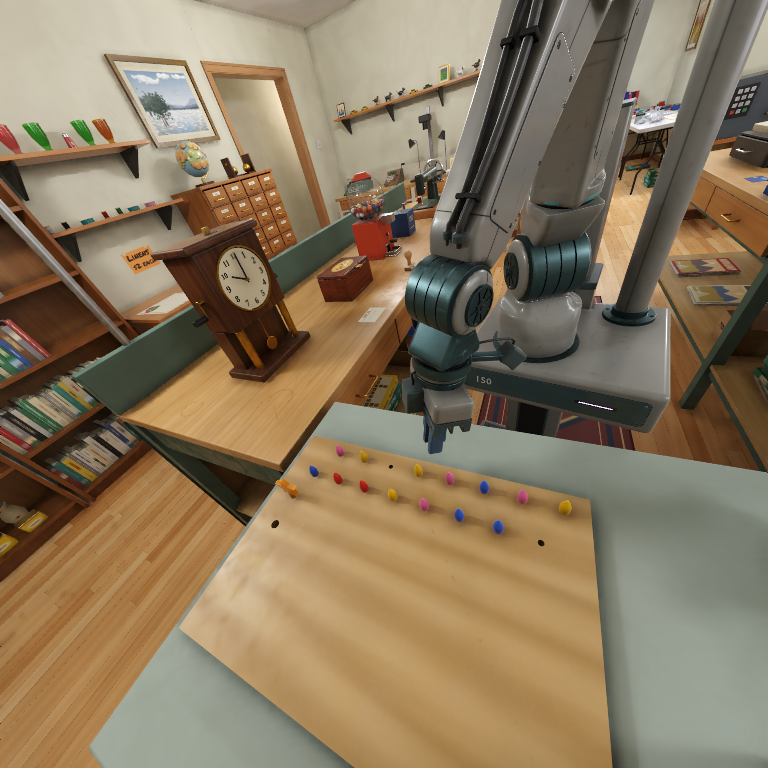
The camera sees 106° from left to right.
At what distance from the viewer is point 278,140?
4331mm

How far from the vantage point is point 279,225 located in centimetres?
277.5

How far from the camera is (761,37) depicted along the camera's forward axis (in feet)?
7.383

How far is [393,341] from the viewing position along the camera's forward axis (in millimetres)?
1021

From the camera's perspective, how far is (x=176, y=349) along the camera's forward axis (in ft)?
3.138

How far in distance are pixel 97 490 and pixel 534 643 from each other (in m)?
2.514

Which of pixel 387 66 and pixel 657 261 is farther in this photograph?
pixel 387 66

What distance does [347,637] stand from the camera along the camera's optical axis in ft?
1.069

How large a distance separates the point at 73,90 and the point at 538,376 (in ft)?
10.019

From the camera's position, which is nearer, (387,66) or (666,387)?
(666,387)

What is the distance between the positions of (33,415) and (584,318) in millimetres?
2537

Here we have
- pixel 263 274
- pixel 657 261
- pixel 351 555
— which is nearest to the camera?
pixel 351 555

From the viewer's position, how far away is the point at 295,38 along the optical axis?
10.356 ft

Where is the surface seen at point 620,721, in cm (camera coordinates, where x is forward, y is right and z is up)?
(25.6, 21.0, -30.0)

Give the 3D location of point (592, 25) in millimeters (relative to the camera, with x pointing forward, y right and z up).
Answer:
(215, 156, 268)

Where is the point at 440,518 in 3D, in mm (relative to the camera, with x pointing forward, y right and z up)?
(403, 79, -189)

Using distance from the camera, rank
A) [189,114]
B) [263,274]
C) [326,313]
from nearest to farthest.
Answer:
1. [263,274]
2. [326,313]
3. [189,114]

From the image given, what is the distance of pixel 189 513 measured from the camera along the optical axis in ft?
5.160

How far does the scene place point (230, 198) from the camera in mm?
2311

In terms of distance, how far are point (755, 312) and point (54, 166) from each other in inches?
140.33

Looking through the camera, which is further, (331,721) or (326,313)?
(326,313)

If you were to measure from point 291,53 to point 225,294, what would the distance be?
422.5 centimetres

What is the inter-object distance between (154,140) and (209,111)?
2.196 ft
